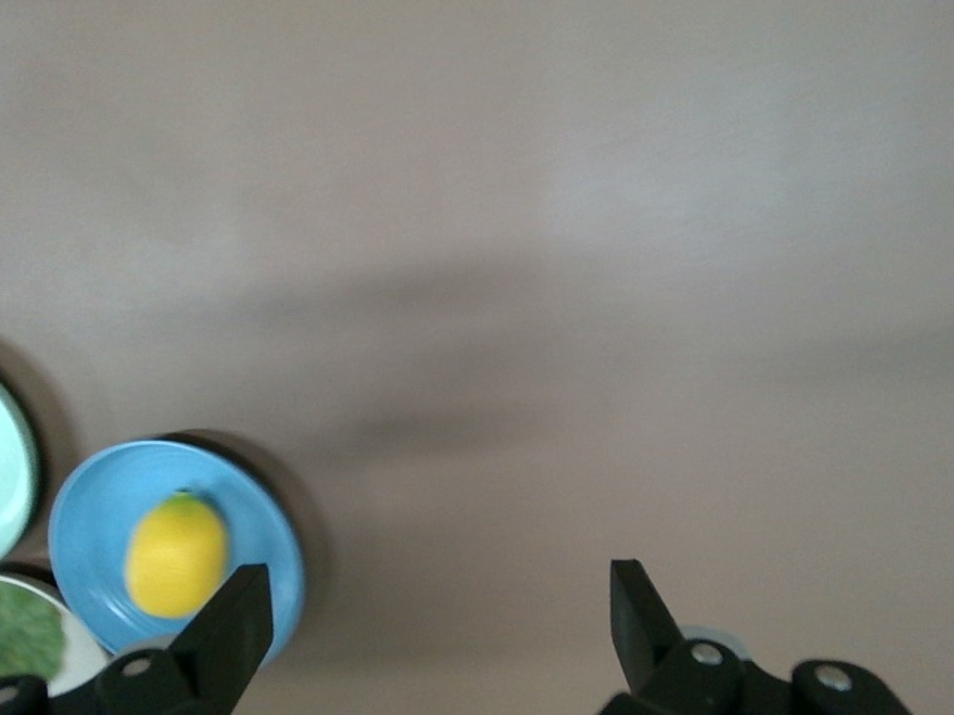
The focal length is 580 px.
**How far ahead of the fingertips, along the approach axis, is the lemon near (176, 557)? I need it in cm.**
About 20.9 cm along the axis.

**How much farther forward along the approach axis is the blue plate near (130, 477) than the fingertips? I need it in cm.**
25.8 cm ahead.

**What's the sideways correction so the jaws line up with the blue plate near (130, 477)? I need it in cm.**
24.7 cm left, approximately.

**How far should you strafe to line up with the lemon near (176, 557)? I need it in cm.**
Looks like 18.9 cm left.

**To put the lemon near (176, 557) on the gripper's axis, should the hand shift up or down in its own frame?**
You'd move down.

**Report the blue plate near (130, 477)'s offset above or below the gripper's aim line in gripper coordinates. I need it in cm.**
It's 5.8 cm down in the gripper's frame.

